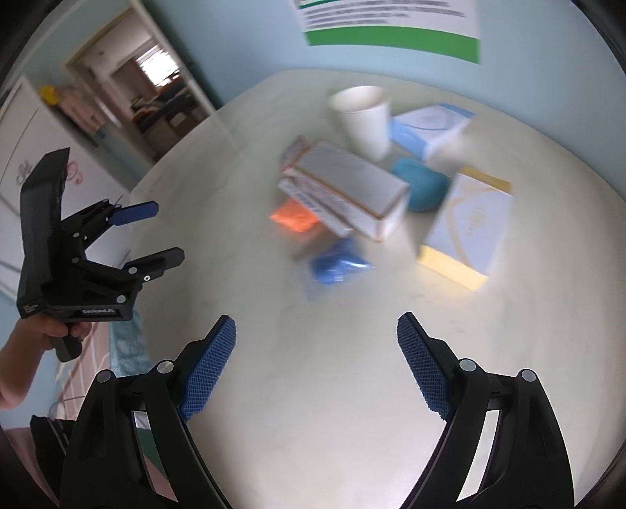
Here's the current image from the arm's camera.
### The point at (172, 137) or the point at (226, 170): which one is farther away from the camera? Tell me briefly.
I'd go with the point at (172, 137).

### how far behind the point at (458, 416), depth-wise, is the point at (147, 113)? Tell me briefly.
Estimated 243.4 centimetres.

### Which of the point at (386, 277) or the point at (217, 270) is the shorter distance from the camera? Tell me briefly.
The point at (386, 277) sits closer.

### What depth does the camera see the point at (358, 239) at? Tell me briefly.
Maybe 23.4 centimetres.

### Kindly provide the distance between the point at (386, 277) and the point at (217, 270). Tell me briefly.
About 19.7 centimetres, straight-line.

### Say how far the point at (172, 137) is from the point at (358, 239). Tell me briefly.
368.1 centimetres or so.

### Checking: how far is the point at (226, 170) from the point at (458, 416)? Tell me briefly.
Just about 43.4 centimetres.

